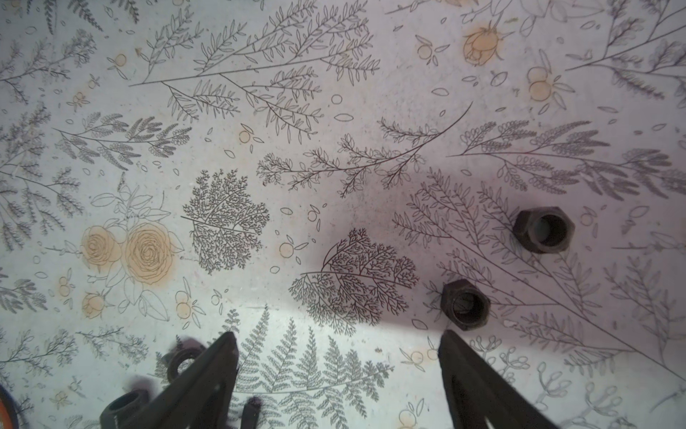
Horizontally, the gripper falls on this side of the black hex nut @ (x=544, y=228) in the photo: left
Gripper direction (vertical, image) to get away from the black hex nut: down.
